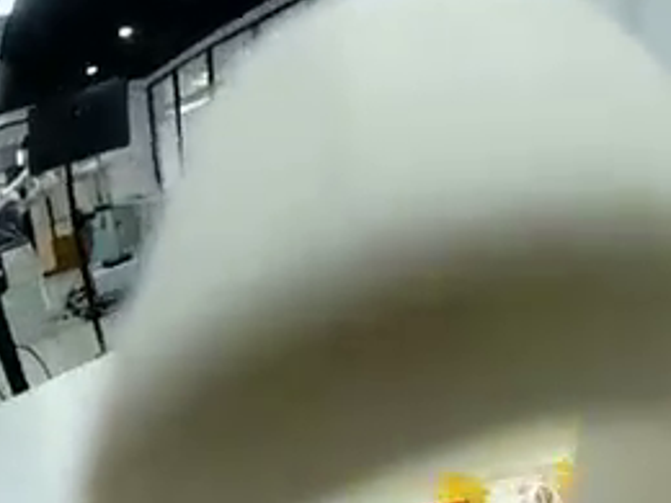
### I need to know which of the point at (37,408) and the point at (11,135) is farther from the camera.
Comparing the point at (11,135) and the point at (37,408), the more distant object is the point at (11,135).

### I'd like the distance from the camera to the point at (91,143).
The camera depth at the point at (91,143) is 2.41 metres.

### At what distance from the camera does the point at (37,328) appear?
The photo places the point at (37,328) at a depth of 4.05 metres.

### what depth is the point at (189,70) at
Relative to the camera, the point at (189,70) sits at a depth of 5.64 metres.

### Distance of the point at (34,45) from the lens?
Seen from the camera, the point at (34,45) lies at a depth of 4.33 metres.

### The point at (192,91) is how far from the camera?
The range from the camera to the point at (192,91) is 5.66 metres.

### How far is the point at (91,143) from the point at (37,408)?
The distance from the point at (91,143) to the point at (37,408) is 2.22 metres.

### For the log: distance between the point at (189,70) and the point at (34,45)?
The vector from the point at (189,70) to the point at (34,45) has a length of 1.80 metres.

